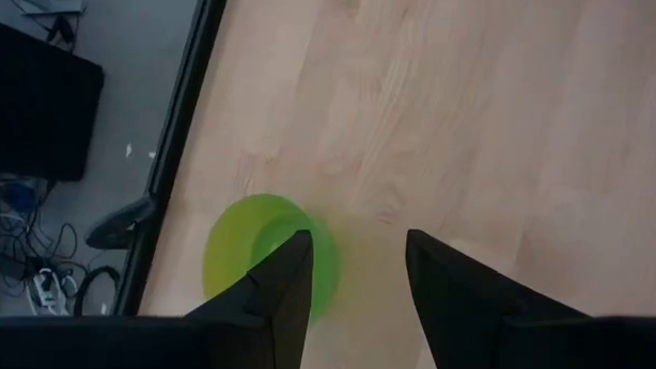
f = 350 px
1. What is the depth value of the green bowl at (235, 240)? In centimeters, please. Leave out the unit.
31.0
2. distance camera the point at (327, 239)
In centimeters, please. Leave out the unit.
29.9
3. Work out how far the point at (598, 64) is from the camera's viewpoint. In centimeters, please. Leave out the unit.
23.0
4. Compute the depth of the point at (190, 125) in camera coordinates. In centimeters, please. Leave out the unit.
39.5
